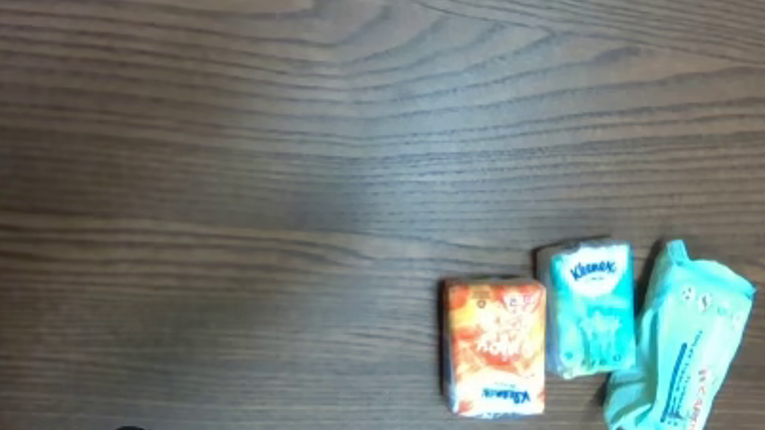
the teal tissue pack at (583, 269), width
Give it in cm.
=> The physical width of the teal tissue pack at (583, 269) comes out to 4.8 cm.
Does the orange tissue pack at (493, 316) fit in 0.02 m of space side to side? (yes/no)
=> No.
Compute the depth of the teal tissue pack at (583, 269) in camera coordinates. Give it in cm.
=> Measured from the camera, the teal tissue pack at (583, 269) is 34.0 cm away.
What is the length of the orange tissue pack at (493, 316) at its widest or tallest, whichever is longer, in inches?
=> The longest visible dimension of the orange tissue pack at (493, 316) is 3.0 in.
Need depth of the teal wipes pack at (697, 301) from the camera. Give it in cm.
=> The z-distance from the camera to the teal wipes pack at (697, 301) is 36.8 cm.
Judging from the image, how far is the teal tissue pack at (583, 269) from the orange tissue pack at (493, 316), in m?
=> The segment joining the teal tissue pack at (583, 269) and the orange tissue pack at (493, 316) has a length of 0.057 m.
